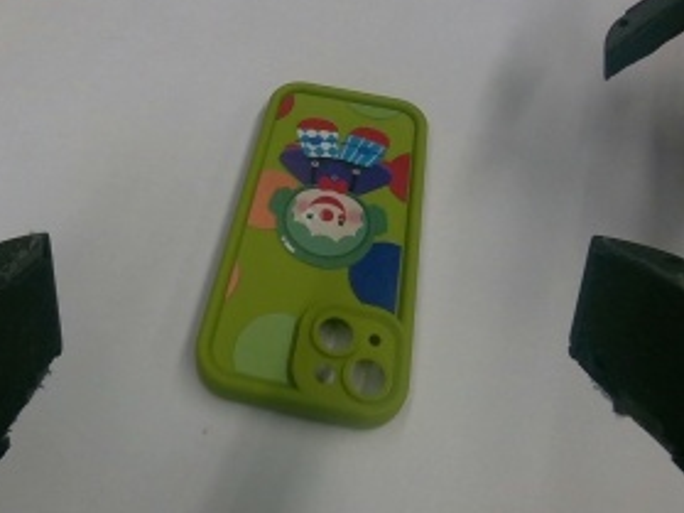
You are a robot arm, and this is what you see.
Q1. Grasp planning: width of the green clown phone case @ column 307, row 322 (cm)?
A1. It's about 7.4 centimetres across.

